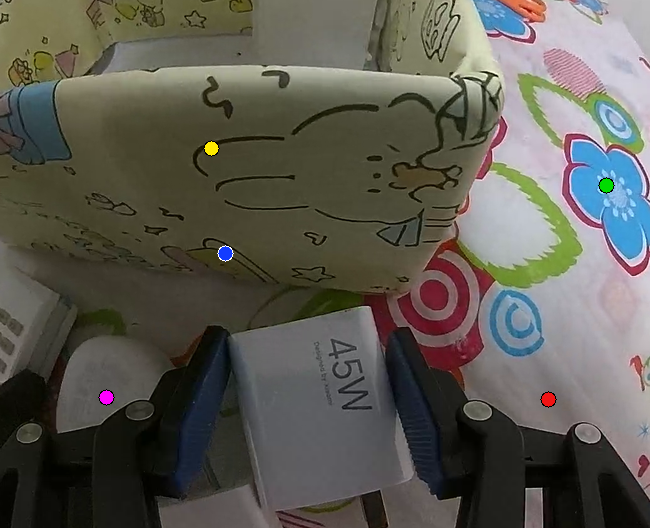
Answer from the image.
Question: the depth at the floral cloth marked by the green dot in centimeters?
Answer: Roughly 16.6 centimetres from the viewpoint.

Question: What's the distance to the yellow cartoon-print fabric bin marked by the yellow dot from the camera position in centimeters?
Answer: 6.5 centimetres or so.

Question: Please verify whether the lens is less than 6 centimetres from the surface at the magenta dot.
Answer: No

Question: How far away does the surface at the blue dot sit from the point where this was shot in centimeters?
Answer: Around 11.2 centimetres.

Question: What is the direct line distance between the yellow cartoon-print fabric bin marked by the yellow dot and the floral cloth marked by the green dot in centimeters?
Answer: approx 20.2 centimetres

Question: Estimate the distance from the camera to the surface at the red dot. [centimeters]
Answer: Depth: 12.7 centimetres.

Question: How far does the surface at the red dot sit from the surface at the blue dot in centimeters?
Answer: Estimated: 13.2 centimetres.

